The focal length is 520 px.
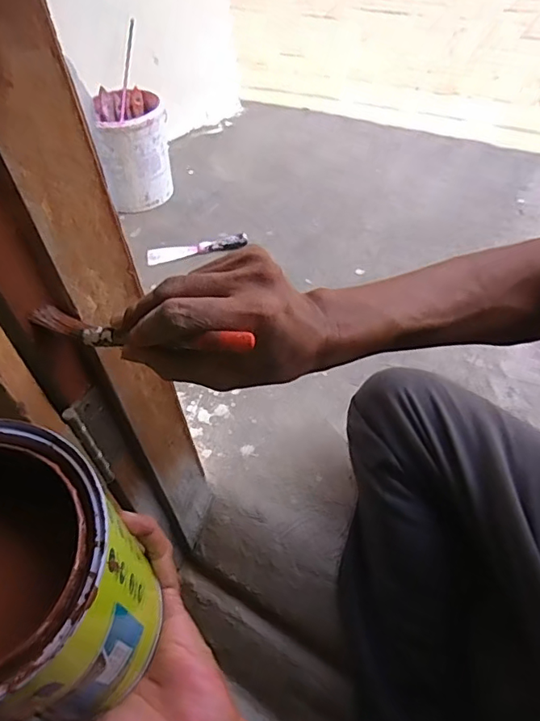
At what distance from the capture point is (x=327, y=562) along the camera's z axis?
628 millimetres

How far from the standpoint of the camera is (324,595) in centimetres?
61.5

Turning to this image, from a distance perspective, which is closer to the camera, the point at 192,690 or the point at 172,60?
the point at 192,690

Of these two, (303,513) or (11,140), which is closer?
(11,140)

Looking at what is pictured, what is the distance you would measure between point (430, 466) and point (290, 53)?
1.682m

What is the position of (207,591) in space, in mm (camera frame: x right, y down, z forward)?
(-88, 319, 685)

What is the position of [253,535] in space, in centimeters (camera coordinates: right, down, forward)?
(-2.4, 23.0, 66.2)

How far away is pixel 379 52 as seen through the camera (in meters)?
1.779

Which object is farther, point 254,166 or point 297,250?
point 254,166

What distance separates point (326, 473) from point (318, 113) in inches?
45.04

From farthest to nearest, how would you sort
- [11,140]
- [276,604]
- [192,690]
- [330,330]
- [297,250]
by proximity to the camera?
[297,250] > [276,604] > [330,330] > [11,140] > [192,690]

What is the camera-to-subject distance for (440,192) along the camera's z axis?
1225mm

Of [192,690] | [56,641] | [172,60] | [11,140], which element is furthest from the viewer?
[172,60]

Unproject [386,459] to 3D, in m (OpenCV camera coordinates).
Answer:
(0.126, 0.112, 0.585)

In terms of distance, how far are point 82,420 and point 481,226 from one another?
38.63 inches

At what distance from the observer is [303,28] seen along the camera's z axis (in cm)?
189.7

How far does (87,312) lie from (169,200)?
87.7cm

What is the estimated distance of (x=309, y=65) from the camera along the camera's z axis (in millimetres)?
1750

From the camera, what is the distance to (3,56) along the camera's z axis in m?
0.261

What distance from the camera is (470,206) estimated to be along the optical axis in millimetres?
1188

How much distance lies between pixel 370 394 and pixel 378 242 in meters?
0.558

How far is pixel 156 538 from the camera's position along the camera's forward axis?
278 mm

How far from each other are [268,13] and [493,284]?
1.937 meters
